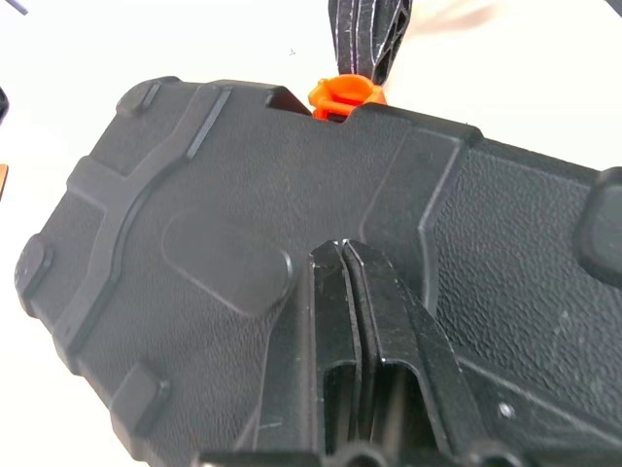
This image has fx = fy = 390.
> Tell me if the spot at x=405, y=125 is nearer to the camera than 20cm. (yes/no)
Yes
> Let me check the distance from the spot at x=256, y=110 to the spot at x=410, y=312.
10.5cm
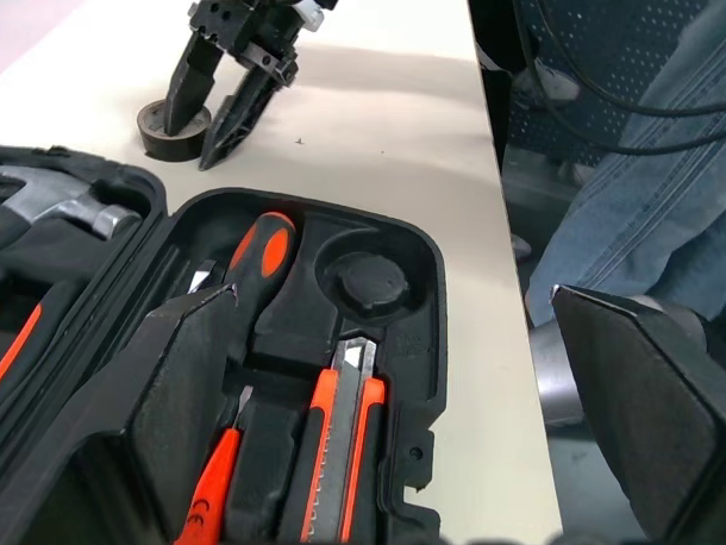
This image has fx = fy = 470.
> Tell me if the spot at x=439, y=507 is nearer to the camera than 30cm. (yes/no)
Yes
> Let me check the distance from the spot at x=79, y=305 to the spot at x=269, y=200.
10.4cm
